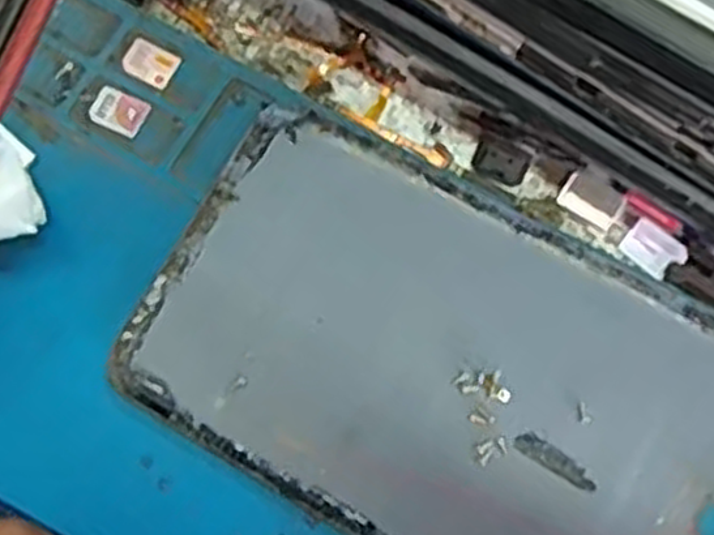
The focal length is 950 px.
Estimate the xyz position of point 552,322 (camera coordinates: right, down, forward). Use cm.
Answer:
(3.9, 1.1, 19.6)

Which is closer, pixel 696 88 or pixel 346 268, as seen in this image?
pixel 696 88

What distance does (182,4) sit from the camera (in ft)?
0.725

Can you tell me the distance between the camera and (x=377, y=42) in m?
0.217

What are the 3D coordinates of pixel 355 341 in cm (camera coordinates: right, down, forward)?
(-0.1, 1.5, 19.7)

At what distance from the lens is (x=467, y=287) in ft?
0.651

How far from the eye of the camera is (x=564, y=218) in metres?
0.207

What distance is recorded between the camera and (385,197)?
203 millimetres

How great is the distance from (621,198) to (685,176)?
0.036 meters

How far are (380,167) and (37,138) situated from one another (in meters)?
0.078

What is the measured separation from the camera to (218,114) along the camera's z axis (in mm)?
213

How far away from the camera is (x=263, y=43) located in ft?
0.720

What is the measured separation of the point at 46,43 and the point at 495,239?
11.3 cm

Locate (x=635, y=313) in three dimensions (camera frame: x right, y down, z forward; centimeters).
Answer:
(5.6, 0.9, 19.7)

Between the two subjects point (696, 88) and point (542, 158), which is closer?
point (696, 88)

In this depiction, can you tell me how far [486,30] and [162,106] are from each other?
0.080 meters

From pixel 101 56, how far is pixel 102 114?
0.015m

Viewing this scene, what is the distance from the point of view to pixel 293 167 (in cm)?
20.5

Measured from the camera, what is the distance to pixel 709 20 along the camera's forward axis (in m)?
0.146

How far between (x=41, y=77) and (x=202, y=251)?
58 mm
